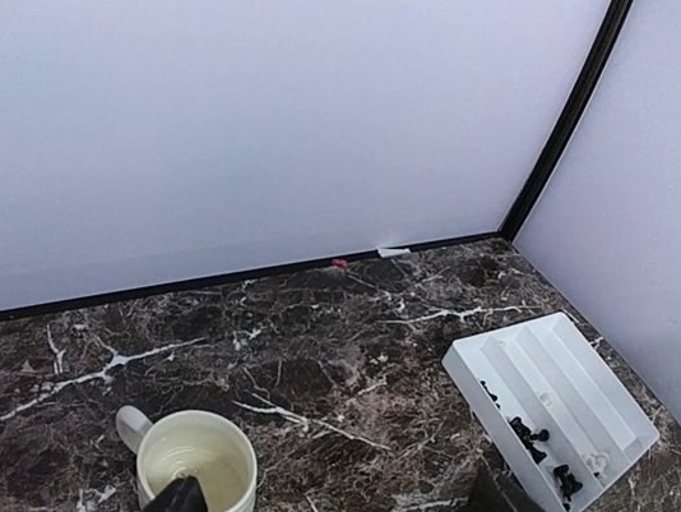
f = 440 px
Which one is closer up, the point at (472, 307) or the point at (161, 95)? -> the point at (161, 95)
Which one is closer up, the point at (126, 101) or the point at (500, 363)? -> the point at (126, 101)
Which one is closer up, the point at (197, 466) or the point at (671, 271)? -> the point at (197, 466)
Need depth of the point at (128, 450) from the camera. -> 34.4 centimeters
